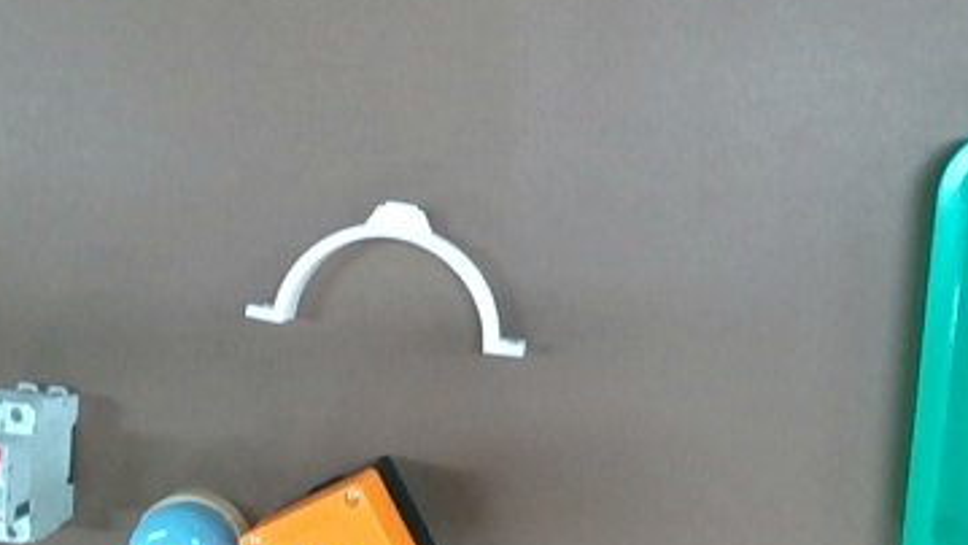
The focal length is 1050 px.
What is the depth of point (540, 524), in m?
0.589
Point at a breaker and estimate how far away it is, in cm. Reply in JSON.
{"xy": [4, 468], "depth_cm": 52.6}
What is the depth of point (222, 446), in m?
0.589
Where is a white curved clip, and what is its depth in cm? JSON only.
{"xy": [397, 219], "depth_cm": 55.6}
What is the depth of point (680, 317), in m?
0.572
